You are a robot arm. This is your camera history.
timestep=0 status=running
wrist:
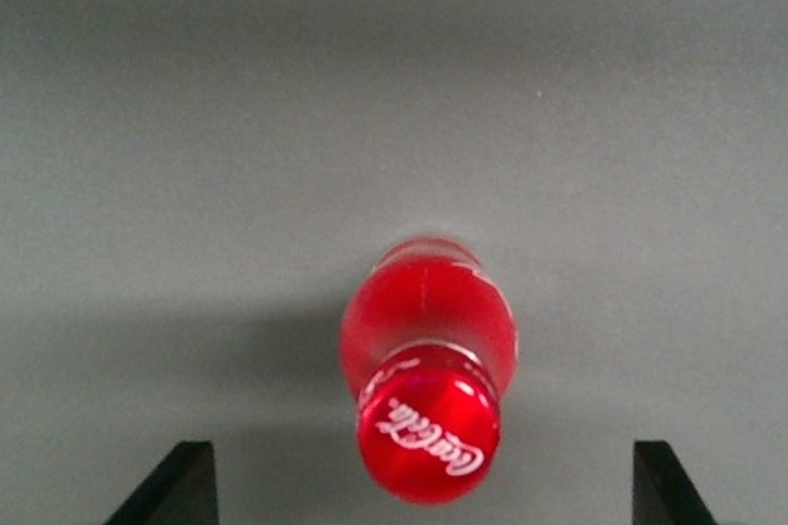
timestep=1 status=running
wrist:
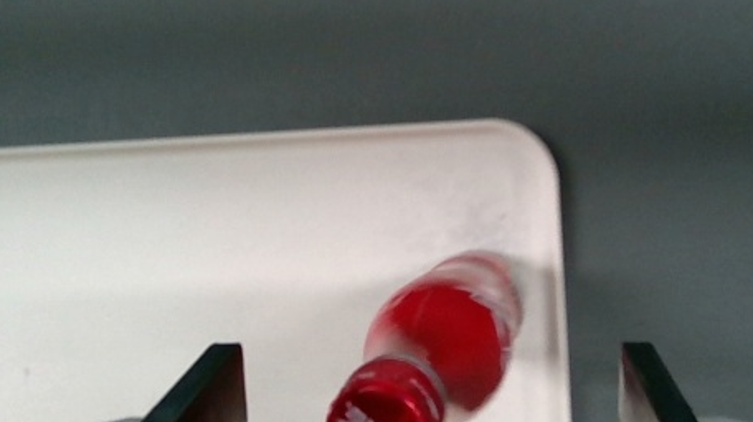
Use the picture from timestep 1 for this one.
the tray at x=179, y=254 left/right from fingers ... left: 153 mm
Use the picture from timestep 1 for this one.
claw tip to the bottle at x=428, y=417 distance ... 26 mm
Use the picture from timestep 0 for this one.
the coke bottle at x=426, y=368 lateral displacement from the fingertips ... right: 3 mm
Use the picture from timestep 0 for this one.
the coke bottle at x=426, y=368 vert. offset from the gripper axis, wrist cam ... up: 23 mm
